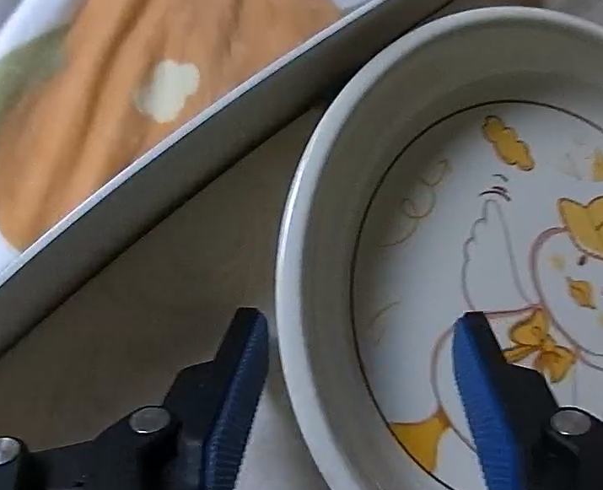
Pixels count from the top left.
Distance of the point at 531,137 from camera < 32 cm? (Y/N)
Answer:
Y.
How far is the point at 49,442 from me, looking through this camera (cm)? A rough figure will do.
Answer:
11 cm.
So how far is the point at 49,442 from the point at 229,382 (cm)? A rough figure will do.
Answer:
6 cm.
